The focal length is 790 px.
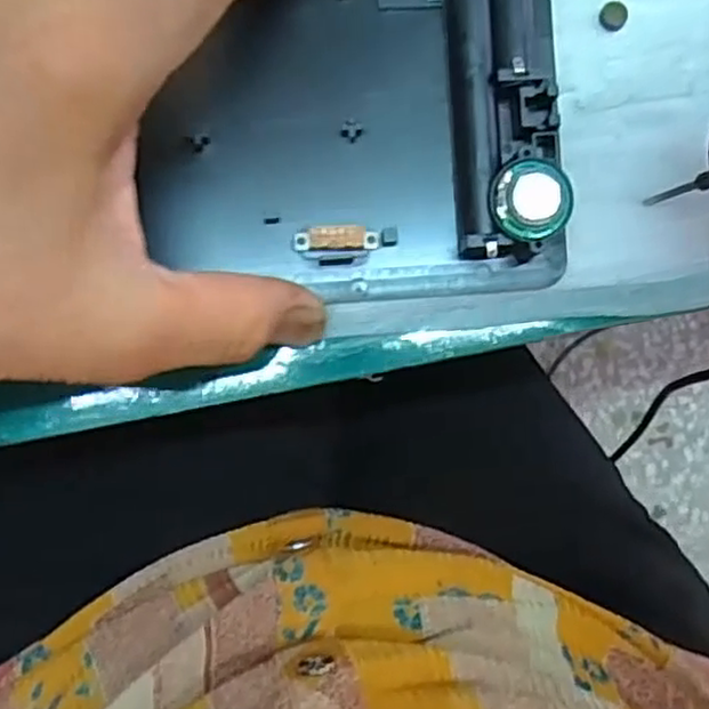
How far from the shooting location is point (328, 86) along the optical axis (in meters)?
0.236

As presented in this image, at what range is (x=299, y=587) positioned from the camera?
30.5 centimetres

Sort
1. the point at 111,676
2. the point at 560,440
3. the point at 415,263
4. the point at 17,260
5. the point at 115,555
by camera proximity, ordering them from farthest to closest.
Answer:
the point at 560,440
the point at 115,555
the point at 111,676
the point at 415,263
the point at 17,260

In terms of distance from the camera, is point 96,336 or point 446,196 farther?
point 446,196

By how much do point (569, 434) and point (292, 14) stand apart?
0.300 m

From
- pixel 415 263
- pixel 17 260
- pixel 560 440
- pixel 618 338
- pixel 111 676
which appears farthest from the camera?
pixel 618 338

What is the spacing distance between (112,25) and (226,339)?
75 mm

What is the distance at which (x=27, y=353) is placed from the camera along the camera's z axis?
17.4 centimetres

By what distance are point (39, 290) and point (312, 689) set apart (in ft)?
0.493

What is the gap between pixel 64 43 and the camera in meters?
0.160

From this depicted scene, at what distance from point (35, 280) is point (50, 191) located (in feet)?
0.062

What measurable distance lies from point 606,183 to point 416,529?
0.627ft

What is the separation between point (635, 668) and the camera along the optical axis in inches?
12.45

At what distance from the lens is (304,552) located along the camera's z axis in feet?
1.041

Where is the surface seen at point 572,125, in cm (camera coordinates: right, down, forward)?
(6.5, -6.8, 23.7)

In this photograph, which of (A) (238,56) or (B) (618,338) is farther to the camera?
(B) (618,338)

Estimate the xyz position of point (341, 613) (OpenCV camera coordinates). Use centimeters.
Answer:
(-0.5, 10.1, 30.4)

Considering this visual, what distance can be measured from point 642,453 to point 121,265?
91.7 cm

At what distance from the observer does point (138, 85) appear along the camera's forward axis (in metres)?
0.175

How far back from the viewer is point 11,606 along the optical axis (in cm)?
36.3

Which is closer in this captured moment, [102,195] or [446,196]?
[102,195]

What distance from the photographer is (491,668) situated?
0.873 ft

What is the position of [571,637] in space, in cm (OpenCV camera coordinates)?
(8.8, 11.5, 31.4)
